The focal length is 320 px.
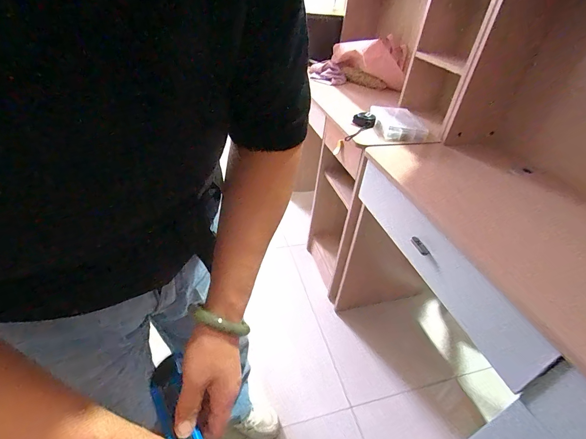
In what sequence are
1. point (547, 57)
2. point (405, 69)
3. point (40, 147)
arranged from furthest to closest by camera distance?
point (405, 69) > point (547, 57) > point (40, 147)

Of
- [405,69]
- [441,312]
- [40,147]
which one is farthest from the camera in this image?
[441,312]

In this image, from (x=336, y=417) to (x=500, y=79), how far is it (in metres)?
1.16

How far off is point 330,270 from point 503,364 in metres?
0.95

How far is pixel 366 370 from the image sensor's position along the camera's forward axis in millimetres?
1223

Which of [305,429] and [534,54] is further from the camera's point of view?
[305,429]

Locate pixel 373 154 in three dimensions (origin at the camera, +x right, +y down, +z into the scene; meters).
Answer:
(0.231, -0.187, 0.911)

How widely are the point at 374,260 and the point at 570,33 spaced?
133.2 cm

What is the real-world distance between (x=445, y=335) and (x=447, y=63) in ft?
3.60

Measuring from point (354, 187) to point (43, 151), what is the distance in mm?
915

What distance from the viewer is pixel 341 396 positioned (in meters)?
1.15

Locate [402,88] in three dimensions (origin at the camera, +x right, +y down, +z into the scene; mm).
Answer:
(437, -518, 1252)

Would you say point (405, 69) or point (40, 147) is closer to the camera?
point (40, 147)

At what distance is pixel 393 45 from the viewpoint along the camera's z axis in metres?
1.39

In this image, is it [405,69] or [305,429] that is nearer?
[305,429]

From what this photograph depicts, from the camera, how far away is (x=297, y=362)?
4.170 ft

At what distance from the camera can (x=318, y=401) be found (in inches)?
45.15

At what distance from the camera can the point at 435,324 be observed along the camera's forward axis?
4.771 feet

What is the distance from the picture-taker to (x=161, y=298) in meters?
0.36

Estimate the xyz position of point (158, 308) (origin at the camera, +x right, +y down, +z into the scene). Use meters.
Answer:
(-0.158, 0.104, 0.373)

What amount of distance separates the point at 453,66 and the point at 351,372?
3.628 feet

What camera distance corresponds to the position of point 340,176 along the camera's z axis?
3.909 feet

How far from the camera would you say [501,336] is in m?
0.59
